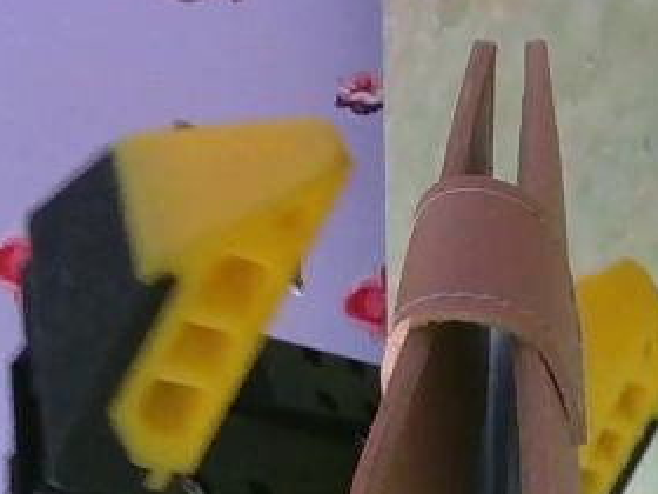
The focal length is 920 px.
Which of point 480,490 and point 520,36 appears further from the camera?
point 520,36

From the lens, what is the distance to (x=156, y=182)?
0.15m

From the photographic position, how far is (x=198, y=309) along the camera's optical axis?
0.15 m

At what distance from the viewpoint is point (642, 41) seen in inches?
15.14

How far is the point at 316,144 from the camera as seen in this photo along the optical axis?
0.500 ft

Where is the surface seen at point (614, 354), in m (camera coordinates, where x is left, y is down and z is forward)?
(-0.066, 0.025, 0.214)

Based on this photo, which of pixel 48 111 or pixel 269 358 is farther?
pixel 48 111

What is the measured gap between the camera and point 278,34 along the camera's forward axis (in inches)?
29.59

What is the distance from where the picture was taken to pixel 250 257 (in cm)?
14.8

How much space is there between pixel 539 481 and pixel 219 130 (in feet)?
0.26

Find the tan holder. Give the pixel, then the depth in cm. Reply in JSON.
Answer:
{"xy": [487, 321], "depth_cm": 11.3}

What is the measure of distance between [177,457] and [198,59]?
1.994 ft

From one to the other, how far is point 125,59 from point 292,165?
1.963ft

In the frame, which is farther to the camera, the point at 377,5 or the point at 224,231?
the point at 377,5

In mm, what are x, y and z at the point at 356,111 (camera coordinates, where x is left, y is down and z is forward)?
(-23, -114, 763)

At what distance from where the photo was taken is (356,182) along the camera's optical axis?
2.472ft

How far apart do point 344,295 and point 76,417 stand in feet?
1.97

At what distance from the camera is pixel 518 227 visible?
12.2 cm
